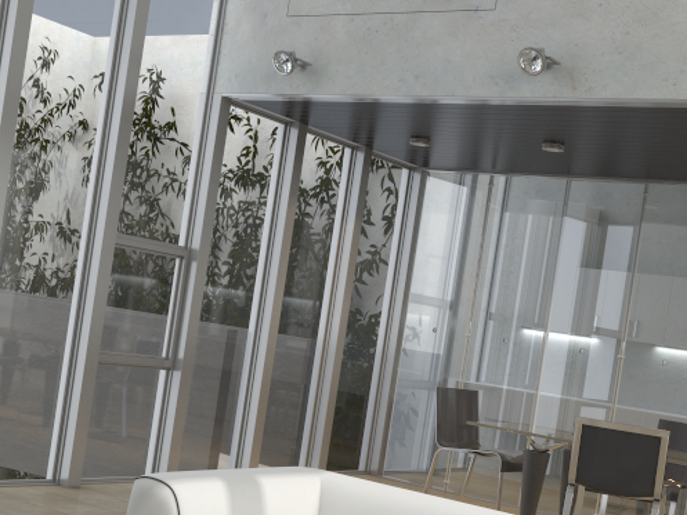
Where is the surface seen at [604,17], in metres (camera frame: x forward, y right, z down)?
(6.94, 1.44, -1.33)

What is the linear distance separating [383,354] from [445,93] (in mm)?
3699

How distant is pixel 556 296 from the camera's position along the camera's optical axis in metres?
9.89

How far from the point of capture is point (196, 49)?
835 cm

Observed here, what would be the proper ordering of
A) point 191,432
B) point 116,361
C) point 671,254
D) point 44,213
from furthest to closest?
1. point 671,254
2. point 191,432
3. point 116,361
4. point 44,213

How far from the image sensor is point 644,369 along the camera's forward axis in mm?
9366

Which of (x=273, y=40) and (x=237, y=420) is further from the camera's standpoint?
(x=237, y=420)

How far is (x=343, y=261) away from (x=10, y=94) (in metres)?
3.65

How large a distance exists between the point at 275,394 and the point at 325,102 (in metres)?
2.44

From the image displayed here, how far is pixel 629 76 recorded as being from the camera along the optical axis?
6.81m

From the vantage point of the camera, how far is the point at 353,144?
390 inches

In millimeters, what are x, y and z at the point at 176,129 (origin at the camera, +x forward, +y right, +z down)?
(8247, -1122, -857)

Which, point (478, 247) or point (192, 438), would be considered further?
point (478, 247)

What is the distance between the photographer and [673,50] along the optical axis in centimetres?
669

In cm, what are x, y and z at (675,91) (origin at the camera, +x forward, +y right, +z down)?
(666, 176, -88)

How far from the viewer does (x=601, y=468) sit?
7.18m

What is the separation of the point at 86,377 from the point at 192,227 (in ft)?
4.56

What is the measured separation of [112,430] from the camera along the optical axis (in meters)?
7.97

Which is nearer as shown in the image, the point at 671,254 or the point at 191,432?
the point at 191,432

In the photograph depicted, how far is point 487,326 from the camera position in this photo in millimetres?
10142

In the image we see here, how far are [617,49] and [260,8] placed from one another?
2574 millimetres

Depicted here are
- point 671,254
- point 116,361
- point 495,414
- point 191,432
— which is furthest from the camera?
point 495,414

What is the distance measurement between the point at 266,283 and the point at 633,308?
9.27 ft
